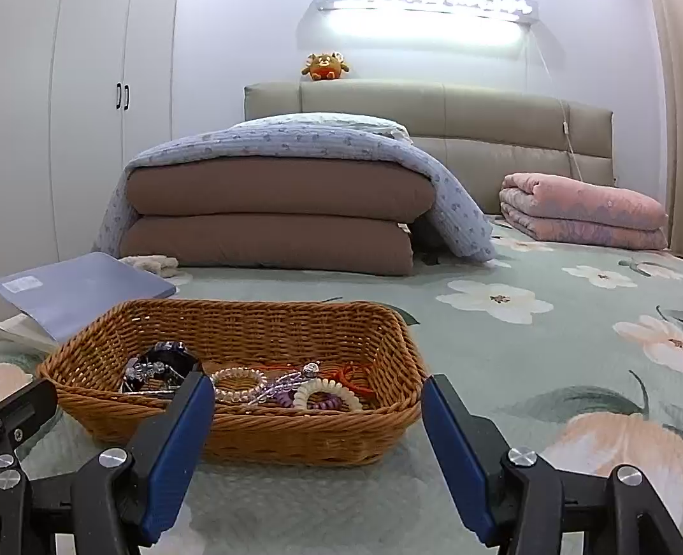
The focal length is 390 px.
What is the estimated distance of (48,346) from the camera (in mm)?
364

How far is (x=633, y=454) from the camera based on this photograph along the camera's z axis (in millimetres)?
231

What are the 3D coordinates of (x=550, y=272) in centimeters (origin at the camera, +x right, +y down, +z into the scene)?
(47.0, -1.2, 79.0)

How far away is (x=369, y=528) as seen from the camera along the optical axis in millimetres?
199

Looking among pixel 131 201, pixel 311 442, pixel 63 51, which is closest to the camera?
pixel 311 442

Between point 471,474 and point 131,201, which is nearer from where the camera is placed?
point 471,474

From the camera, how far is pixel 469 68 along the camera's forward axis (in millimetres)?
1742

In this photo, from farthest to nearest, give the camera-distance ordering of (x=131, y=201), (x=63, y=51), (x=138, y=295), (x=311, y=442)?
(x=63, y=51), (x=131, y=201), (x=138, y=295), (x=311, y=442)

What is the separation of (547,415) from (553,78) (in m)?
2.04

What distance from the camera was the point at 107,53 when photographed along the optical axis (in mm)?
1313

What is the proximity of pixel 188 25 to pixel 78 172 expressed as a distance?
3.865 ft

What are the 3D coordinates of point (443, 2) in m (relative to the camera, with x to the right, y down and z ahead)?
(0.542, -1.398, 1.590)

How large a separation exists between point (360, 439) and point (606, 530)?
17.7cm

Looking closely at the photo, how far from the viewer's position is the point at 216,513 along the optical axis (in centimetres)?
20.2

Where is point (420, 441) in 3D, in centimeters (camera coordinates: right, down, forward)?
(6.2, 12.6, 28.1)

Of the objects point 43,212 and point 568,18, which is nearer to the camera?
point 43,212

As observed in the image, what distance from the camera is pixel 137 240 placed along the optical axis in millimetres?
745

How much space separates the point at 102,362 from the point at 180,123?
205.1 centimetres

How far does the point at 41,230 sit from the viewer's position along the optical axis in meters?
1.12

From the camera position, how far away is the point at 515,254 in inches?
37.33

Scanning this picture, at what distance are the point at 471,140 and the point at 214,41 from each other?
1.49m

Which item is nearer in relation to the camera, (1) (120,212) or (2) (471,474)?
(2) (471,474)

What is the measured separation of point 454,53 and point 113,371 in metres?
2.05
